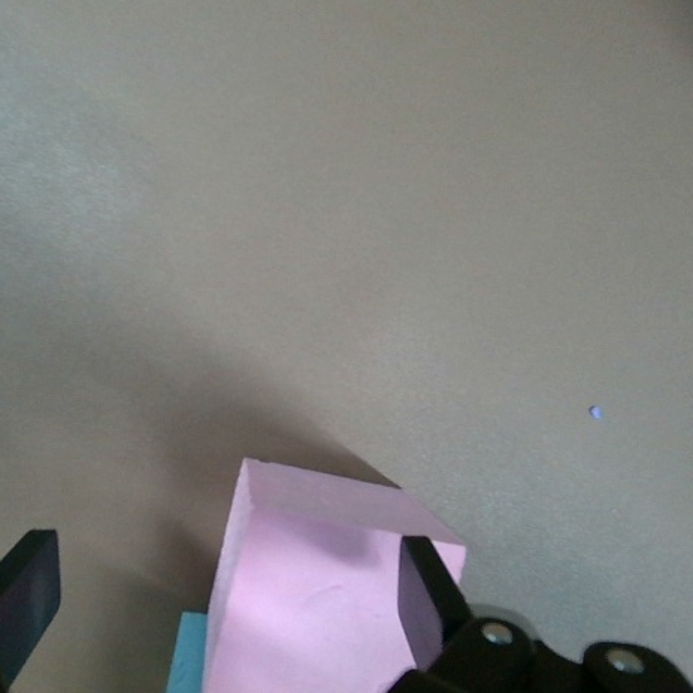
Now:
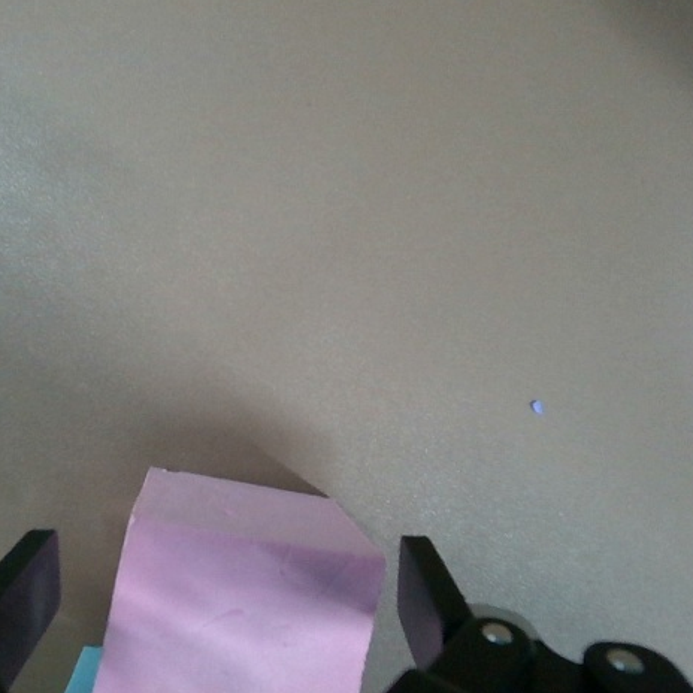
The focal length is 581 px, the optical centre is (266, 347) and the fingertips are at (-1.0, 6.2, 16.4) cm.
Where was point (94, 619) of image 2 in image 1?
[197, 589]
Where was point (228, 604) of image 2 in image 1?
[329, 580]
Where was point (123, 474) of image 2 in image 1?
[218, 463]
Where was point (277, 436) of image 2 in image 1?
[355, 434]
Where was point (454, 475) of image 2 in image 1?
[516, 472]
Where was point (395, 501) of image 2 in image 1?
[461, 494]
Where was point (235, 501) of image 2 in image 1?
[325, 490]
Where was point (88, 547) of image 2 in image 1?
[190, 526]
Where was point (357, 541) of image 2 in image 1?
[436, 528]
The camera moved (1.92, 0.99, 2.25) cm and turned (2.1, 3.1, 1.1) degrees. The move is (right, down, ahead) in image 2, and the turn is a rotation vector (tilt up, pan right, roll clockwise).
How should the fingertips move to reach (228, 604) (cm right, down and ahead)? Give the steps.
Match in image 1: (329, 580)
Lens distortion: small
With the camera's turn undone = (329, 580) rotated by (-2.1, -3.1, -1.1) degrees = (303, 603)
Shift in x = 303 - 228 = 75 px
Pixels from centre = 303 - 266 = 37 px
Depth = (focal length × move right - pixels from centre × move ahead) / shift = (581 × 1.92 - 37 × 2.25) / 75 = (1115.52 - 83.25) / 75 = 1032.27 / 75 = 13.8 cm
Right of the camera = (x - centre x) × depth / focal length = (228 - 266) × 13.8 / 581 = -0.9 cm
Down from the camera = (y - centre y) × depth / focal length = (604 - 347) × 13.8 / 581 = 6.1 cm
Offset = (right, down, depth) - fingertips = (-0.9, 6.1, 13.8) - (-1.0, 6.2, 16.4) = (0.1, -0.1, -2.6) cm
Would the fingertips close on that exact spot? maybe
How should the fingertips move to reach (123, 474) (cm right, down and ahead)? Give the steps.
Match in image 1: (218, 463)
Lens distortion: small
With the camera's turn undone = (218, 463) rotated by (-2.1, -3.1, -1.1) degrees = (188, 487)
Shift in x = 188 - 123 = 65 px
Pixels from centre = 188 - 266 = -78 px
Depth = (focal length × move right - pixels from centre × move ahead) / shift = (581 × 1.92 - (-78) × 2.25) / 65 = (1115.52 - (-175.5)) / 65 = 1291.02 / 65 = 19.9 cm
Right of the camera = (x - centre x) × depth / focal length = (123 - 266) × 19.9 / 581 = -4.9 cm
Down from the camera = (y - centre y) × depth / focal length = (474 - 347) × 19.9 / 581 = 4.3 cm
Offset = (right, down, depth) - fingertips = (-4.9, 4.3, 19.9) - (-1.0, 6.2, 16.4) = (-3.9, -1.9, 3.5) cm
Would the fingertips close on that exact spot? no
